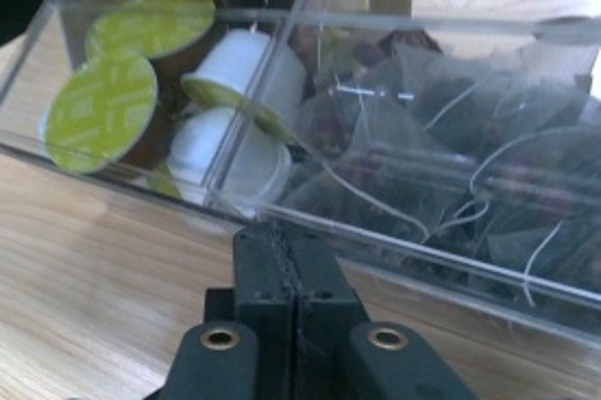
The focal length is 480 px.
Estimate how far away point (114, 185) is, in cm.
17.0
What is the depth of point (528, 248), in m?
0.133
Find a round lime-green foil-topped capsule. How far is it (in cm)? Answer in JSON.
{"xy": [101, 109], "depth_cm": 18.1}
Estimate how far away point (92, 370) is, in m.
0.208
